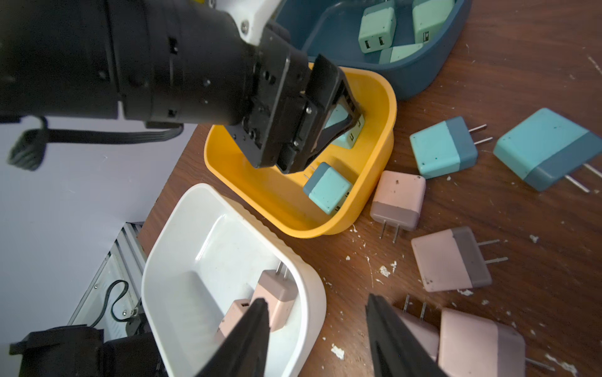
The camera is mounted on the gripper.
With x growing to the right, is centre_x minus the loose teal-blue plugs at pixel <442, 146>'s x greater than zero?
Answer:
No.
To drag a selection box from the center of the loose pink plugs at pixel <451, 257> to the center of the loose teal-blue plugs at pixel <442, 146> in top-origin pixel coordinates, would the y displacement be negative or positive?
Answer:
Negative.
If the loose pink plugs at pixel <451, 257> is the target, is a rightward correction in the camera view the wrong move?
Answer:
No.
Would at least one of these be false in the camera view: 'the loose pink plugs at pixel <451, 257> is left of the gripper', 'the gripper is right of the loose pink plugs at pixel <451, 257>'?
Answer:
Yes.
